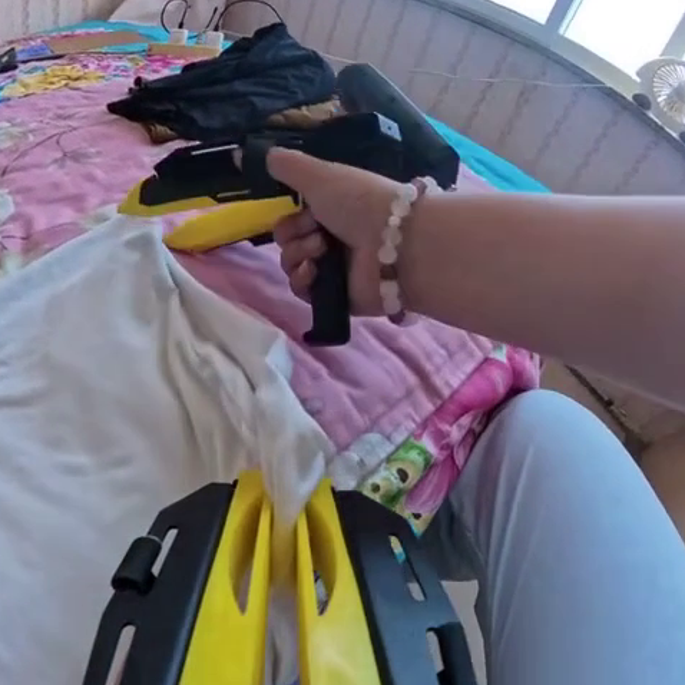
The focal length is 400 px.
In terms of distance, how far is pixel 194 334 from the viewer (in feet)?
0.88

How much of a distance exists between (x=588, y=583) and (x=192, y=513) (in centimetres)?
28.5

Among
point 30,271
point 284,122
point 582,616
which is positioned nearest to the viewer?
point 582,616

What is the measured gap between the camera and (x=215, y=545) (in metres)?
0.08

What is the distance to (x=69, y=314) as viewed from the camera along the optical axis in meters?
0.27

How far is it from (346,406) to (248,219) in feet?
0.53

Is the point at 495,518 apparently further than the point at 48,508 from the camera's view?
Yes

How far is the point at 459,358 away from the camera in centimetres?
38.8

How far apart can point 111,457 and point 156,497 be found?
39mm

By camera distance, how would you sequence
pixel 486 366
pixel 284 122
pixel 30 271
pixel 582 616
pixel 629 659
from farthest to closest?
pixel 284 122 → pixel 486 366 → pixel 30 271 → pixel 582 616 → pixel 629 659

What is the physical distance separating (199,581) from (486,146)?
1.78 meters

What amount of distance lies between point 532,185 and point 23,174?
961mm

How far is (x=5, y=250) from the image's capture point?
30.2 cm

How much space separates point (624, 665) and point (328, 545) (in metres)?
0.25

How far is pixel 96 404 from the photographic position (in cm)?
22.7

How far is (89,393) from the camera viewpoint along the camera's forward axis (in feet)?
0.76

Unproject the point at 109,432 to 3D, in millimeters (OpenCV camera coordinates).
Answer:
(-143, 48, 218)

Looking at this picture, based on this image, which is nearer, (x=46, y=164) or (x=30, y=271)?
(x=30, y=271)

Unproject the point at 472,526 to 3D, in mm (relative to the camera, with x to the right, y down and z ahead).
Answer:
(127, 165, 344)

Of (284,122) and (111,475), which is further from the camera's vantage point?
(284,122)

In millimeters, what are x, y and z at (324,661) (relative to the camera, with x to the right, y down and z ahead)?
(-2, 55, 55)

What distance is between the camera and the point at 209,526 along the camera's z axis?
0.274ft

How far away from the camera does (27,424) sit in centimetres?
20.2
